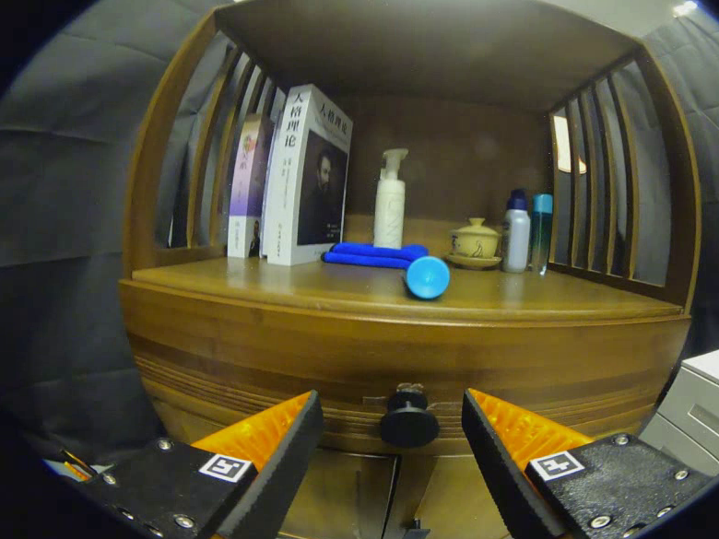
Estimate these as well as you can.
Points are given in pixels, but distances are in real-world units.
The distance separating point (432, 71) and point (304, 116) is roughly 9.9 inches.
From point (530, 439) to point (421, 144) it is 21.4 inches.
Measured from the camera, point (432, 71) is 15.2 inches away.
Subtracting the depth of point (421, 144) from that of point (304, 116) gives -7.1 inches.
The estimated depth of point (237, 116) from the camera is 13.9 inches.
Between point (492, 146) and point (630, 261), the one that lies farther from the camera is point (492, 146).
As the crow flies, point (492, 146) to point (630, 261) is 14.0 inches.
